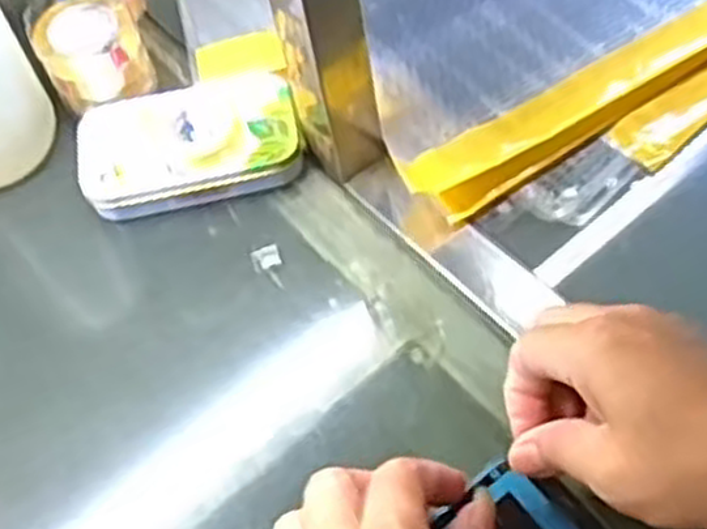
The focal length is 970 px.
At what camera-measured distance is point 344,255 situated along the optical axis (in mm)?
482

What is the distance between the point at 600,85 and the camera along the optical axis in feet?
1.629

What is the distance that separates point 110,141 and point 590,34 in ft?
0.852

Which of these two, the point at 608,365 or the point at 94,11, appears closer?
the point at 608,365

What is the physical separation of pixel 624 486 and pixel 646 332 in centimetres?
5.3

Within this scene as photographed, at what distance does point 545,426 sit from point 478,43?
0.798ft

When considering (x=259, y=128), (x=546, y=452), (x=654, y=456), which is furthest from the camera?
(x=259, y=128)

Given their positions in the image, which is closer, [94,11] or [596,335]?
[596,335]

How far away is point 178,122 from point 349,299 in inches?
5.04

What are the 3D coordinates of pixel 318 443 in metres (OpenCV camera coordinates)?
(-0.015, 0.078, 0.425)

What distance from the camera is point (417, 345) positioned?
1.480ft

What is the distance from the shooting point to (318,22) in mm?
413

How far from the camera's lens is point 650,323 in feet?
1.100

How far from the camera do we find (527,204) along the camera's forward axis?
48.1 cm

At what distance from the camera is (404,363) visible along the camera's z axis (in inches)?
17.60

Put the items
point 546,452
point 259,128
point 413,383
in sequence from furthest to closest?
1. point 259,128
2. point 413,383
3. point 546,452

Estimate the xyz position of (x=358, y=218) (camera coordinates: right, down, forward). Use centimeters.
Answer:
(0.3, -2.3, 49.0)

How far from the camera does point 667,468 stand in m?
0.314

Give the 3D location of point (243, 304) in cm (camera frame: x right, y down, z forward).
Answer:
(-5.2, 1.9, 47.2)

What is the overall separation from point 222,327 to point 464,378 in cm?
11.8

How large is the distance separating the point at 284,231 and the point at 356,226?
0.120 ft

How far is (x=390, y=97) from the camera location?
1.690 feet

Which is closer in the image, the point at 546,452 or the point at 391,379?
the point at 546,452
